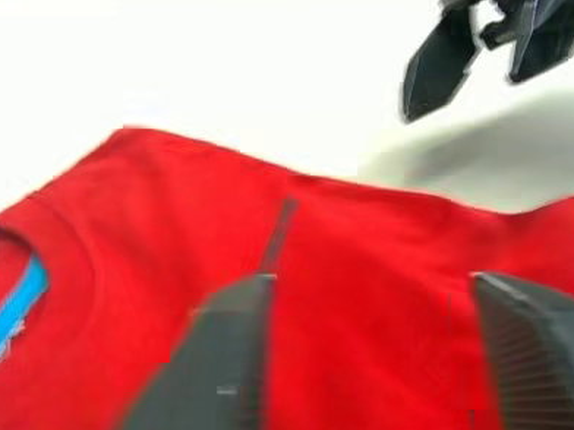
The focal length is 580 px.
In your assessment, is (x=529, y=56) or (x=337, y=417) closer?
(x=337, y=417)

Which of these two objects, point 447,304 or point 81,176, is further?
point 81,176

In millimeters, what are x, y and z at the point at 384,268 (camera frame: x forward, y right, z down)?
(221, 38, 21)

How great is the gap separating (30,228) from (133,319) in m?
0.076

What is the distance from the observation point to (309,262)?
226 millimetres

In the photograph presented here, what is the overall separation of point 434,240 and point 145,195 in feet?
0.428

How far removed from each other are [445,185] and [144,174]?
146 millimetres

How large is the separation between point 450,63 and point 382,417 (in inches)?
7.85

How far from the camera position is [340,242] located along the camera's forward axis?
23.5 centimetres

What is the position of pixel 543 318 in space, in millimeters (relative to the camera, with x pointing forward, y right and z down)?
(72, 33, 13)

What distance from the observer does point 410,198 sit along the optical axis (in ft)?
0.849

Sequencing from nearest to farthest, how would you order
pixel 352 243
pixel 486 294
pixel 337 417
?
pixel 486 294
pixel 337 417
pixel 352 243

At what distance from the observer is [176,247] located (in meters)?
0.236

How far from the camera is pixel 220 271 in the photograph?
22.2cm

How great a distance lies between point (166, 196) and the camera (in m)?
0.266

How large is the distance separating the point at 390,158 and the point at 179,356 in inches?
9.70

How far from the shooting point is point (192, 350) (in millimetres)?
70

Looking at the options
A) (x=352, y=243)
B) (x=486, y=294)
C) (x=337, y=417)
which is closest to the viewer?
(x=486, y=294)

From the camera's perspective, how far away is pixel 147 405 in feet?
0.205

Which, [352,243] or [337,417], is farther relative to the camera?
[352,243]

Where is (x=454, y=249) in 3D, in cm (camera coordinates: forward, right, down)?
(23.6, 6.9, 1.4)

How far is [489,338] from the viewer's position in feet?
0.300

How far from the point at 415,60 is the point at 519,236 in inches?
4.21
